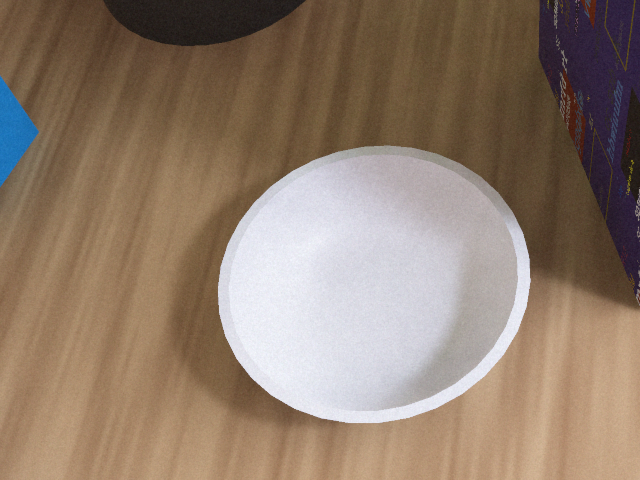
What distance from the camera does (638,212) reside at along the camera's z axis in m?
0.238

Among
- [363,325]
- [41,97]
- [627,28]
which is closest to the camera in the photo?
[627,28]

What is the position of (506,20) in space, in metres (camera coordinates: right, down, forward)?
(0.060, -0.070, 0.318)

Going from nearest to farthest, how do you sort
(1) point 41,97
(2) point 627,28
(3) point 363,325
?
(2) point 627,28
(3) point 363,325
(1) point 41,97

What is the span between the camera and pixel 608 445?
9.59 inches

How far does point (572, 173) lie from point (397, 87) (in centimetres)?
6.2

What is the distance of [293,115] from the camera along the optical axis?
31.3 cm

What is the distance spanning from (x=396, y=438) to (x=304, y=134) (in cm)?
10.3

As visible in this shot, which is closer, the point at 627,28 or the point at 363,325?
the point at 627,28

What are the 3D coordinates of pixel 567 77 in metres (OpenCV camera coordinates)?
(0.069, -0.045, 0.276)

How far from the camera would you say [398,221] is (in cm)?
27.9

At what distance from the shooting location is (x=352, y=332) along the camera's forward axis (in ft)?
0.875

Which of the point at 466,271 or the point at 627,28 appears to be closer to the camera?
the point at 627,28

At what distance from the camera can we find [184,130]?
31.8cm

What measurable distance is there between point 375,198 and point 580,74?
64 millimetres

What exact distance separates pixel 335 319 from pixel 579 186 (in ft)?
0.261

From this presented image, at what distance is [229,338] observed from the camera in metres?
0.251

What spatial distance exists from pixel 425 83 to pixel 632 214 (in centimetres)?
9.0

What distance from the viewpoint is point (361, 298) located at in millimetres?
271

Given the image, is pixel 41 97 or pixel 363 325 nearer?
pixel 363 325

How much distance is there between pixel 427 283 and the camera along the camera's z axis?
270mm

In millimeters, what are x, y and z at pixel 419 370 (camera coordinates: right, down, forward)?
(26, 34, 257)
